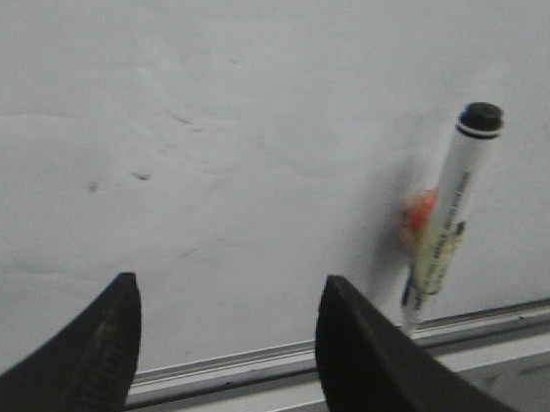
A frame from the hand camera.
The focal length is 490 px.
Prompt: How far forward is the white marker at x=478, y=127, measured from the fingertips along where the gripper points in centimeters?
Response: 7.1 centimetres.

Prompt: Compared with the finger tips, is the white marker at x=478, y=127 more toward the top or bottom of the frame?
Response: Top.

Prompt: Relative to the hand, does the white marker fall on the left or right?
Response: Right.

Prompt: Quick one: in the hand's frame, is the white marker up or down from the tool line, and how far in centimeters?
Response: 2.4 centimetres up.

